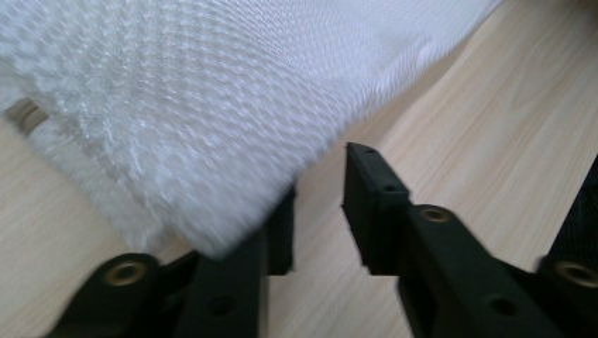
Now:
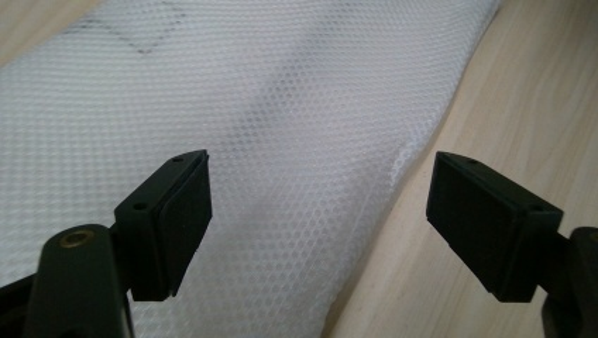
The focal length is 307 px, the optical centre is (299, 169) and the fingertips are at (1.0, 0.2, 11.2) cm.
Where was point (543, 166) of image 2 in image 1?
[525, 104]
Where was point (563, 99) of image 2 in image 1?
[552, 60]
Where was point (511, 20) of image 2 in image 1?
out of view
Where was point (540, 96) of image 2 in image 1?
[534, 54]
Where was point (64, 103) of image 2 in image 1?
out of view
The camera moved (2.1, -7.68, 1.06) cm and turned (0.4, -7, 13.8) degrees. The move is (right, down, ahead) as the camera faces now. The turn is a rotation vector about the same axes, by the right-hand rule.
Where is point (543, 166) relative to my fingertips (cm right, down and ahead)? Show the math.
Same point in image 1: (525, 104)
Lens distortion: small
With the camera's turn undone = (525, 104) rotated by (-0.4, 7, -13.8) degrees = (563, 38)
Parallax in y = 38 − 166 = -128 px
Pixels from centre = 38 − 169 = -131 px
Depth = (focal length × move down − pixels from centre × move ahead) ÷ parallax = (307 × (-7.68) − (-131) × 1.06) ÷ (-128) = (-2357.76 − (-138.86)) ÷ (-128) = -2218.9 ÷ (-128) = 17.3 cm
Right of the camera ≈ 13.9 cm
Down from the camera ≈ -0.1 cm
From the fingertips = (right, down, depth) − fingertips = (13.9, -0.1, 17.3) − (1.0, 0.2, 11.2) = (12.9, -0.3, 6.1) cm
Between the fingers? no
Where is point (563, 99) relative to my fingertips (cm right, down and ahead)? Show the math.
Same point in image 1: (552, 60)
Lens distortion: small
With the camera's turn undone = (552, 60) rotated by (-0.4, 7, -13.8) degrees = (582, -18)
Parallax in y = -18 − 99 = -117 px
Pixels from centre = -18 − 169 = -187 px
Depth = (focal length × move down − pixels from centre × move ahead) ÷ parallax = (307 × (-7.68) − (-187) × 1.06) ÷ (-117) = (-2357.76 − (-198.22)) ÷ (-117) = -2159.54 ÷ (-117) = 18.5 cm
Right of the camera ≈ 16.1 cm
Down from the camera ≈ -4.3 cm
From the fingertips = (right, down, depth) − fingertips = (16.1, -4.3, 18.5) − (1.0, 0.2, 11.2) = (15.1, -4.5, 7.3) cm
Between the fingers? no
